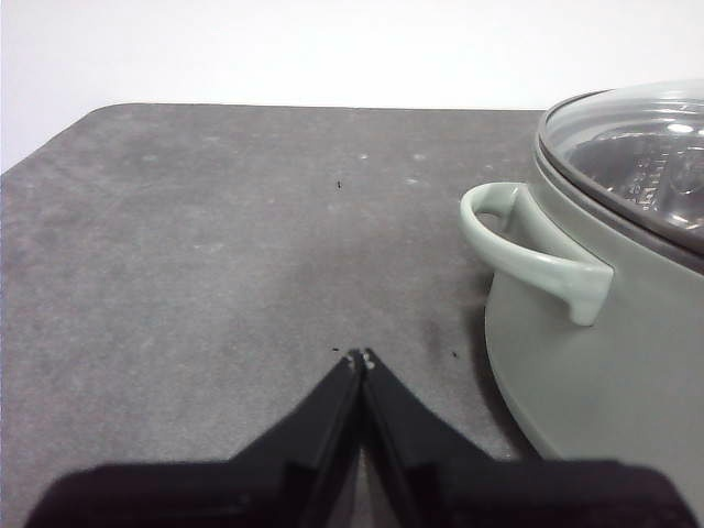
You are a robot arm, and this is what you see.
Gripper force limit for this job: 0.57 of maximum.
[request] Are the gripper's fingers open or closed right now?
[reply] They look closed.
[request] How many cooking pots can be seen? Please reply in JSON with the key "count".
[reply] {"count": 1}
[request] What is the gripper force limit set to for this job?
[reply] 0.57 of maximum
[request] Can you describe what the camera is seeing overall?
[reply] A dark grey, mottled surface fills most of the view, with a plain white background behind it. On the right, partly out of frame, is a pale green pot-like container with a loop handle and a clear lid. The dark fingers of a gripper reach in from the bottom edge.
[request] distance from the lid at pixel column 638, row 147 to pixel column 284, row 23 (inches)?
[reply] 21.3 inches
